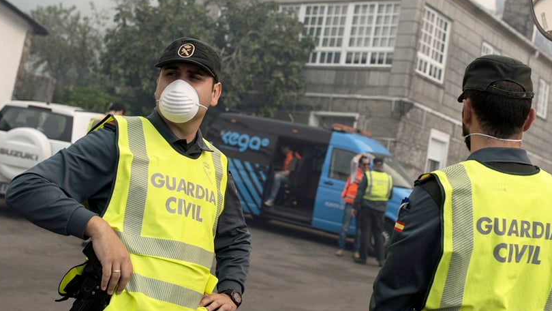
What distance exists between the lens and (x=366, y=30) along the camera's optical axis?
20.4 metres

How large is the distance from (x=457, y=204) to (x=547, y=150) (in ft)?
87.5

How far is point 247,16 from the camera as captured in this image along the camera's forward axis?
21.3 m

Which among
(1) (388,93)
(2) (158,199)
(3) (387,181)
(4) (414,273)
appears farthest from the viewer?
(1) (388,93)

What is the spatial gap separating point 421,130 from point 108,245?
18.3 meters

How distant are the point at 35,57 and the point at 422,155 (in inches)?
725

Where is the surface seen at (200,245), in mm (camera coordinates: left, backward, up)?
(278, -2766, -331)

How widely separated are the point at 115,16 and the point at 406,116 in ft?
28.6

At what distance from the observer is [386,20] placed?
20.2 metres

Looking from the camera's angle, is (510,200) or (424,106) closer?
(510,200)

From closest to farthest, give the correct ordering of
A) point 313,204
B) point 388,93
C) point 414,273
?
point 414,273, point 313,204, point 388,93

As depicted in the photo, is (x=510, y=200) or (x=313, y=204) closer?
(x=510, y=200)

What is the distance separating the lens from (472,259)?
2.22 m

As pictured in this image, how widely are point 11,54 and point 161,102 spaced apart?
52.3 feet

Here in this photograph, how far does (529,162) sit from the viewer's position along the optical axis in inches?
96.9

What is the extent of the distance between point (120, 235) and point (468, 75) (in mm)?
1294

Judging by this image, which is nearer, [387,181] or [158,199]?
[158,199]

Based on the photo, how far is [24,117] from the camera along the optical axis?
1201 cm

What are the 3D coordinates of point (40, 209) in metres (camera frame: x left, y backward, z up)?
(0.77, -2.47, -0.17)

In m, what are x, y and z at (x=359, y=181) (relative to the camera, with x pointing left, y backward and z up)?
(-1.49, -13.19, -0.47)

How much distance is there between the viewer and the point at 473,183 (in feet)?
7.41

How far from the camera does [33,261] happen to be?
28.6 feet

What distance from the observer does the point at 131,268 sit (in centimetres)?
247
